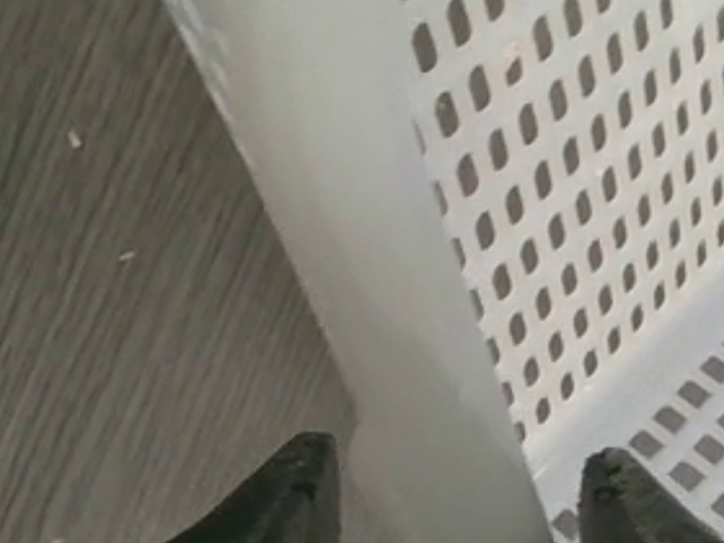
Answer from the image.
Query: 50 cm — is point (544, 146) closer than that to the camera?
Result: yes
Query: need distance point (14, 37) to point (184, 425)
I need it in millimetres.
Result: 81 mm
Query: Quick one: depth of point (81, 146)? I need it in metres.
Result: 0.185 m
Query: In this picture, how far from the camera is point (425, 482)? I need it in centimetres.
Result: 12.1 cm
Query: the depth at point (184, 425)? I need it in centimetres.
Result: 22.0 cm
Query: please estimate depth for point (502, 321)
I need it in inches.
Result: 9.4 in
